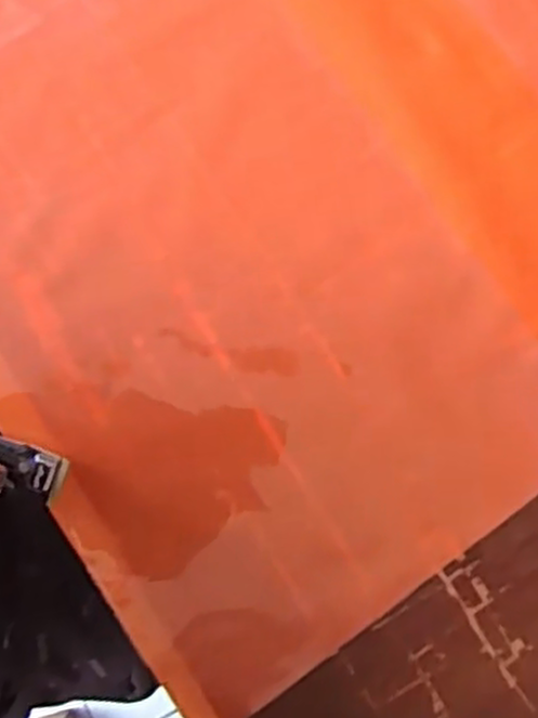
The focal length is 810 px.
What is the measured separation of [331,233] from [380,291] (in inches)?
1.38

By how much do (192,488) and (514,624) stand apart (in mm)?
150

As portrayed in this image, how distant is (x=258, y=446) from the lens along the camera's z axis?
366mm

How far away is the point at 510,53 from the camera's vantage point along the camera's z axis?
0.374 m

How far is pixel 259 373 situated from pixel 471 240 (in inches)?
4.52

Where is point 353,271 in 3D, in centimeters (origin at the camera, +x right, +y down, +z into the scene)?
(3.9, -4.1, 36.8)

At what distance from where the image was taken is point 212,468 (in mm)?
365

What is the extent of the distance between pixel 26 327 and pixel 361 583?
0.185 meters

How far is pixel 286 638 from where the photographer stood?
0.359 metres

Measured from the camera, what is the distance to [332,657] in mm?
358

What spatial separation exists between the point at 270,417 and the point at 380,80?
0.167 metres

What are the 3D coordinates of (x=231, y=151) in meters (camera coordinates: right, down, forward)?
(-0.018, -0.098, 0.371)

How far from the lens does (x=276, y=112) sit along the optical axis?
37.3 centimetres

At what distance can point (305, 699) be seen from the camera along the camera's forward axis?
355mm

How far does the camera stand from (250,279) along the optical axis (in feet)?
1.203

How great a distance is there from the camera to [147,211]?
14.52 inches

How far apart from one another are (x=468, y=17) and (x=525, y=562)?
9.96 inches

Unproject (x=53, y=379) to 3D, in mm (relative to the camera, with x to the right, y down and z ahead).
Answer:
(-96, 8, 363)
